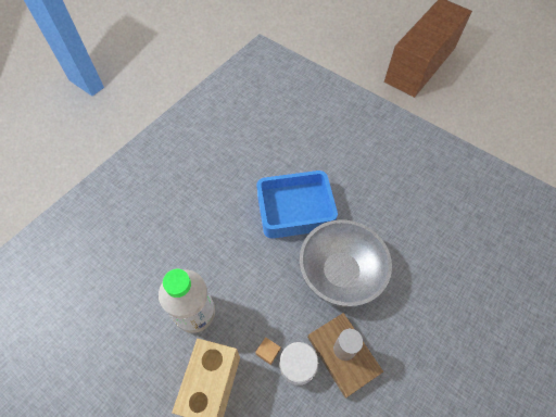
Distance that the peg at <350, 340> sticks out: 2.0in
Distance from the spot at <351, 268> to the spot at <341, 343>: 5.5in
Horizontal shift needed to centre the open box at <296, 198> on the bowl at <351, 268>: 4.9in
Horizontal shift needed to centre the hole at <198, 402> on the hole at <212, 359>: 1.8in
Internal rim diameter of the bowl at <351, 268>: 4.7in
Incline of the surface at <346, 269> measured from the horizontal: 0 deg
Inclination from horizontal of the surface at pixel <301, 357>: 0 deg
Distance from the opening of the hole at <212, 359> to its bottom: 0.9in
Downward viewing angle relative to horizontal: 60 deg
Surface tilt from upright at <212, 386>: 90 deg
